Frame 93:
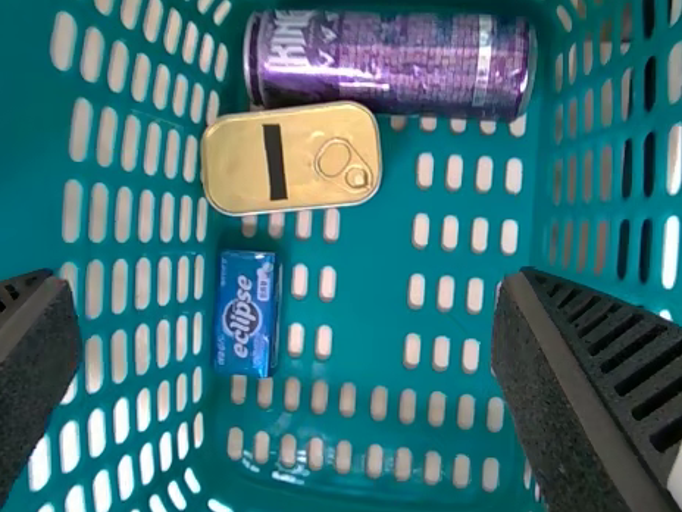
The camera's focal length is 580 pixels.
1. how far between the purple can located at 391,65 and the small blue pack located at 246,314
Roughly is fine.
approx. 0.17 m
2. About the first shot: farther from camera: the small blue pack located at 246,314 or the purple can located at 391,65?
the small blue pack
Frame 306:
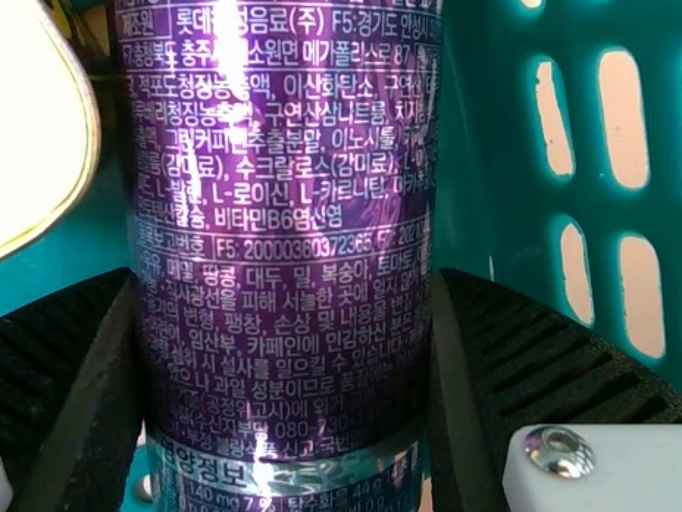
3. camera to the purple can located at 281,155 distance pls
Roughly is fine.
approx. 0.08 m
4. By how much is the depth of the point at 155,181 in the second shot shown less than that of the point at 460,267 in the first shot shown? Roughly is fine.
0.27 m
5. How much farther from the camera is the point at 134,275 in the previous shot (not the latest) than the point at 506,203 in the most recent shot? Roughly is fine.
0.14 m
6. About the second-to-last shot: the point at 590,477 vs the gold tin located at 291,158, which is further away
the gold tin located at 291,158
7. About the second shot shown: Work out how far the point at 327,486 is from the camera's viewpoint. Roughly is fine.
approx. 0.10 m
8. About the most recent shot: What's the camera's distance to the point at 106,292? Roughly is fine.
approx. 0.11 m
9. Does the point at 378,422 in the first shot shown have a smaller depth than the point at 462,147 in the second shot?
no
